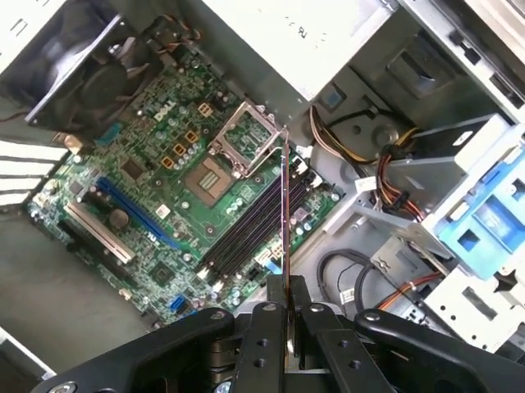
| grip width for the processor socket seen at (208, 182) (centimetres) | 4.0 |
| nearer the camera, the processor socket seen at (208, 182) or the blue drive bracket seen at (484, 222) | blue drive bracket |
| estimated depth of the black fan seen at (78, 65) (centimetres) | 19.8 |
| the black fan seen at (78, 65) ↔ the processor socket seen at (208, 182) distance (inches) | 6.7 |
